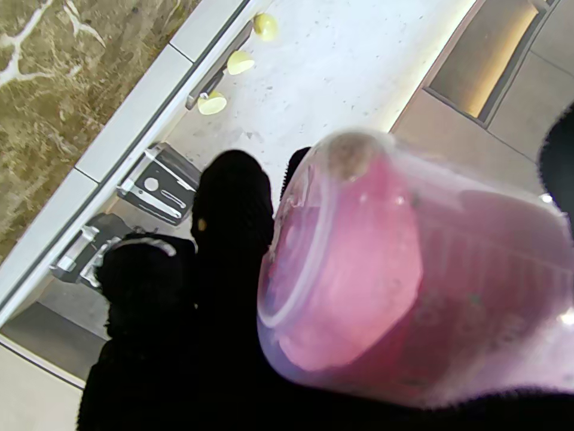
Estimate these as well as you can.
(1) What's the distance from my viewpoint to point <238, 70>? (in cm)
Solution: 55.2
(2) how far between point <105, 237> and point <24, 53>
(in cm)
Solution: 31.9
(3) How much farther away does point <431, 60> sit than point <31, 391>? (in cm)
Solution: 9.8
(4) distance from camera to point <105, 237>? (in cm)
Solution: 53.0
(5) Compare the depth of point <24, 53> and point <55, 169>; which is closer to the camera?
Solution: point <24, 53>
(6) Guess how far point <463, 366> is from the lens. (in cm)
Solution: 7.3
(7) How much is the distance from point <55, 169> to point <431, 60>? (in cm)
Solution: 63.6
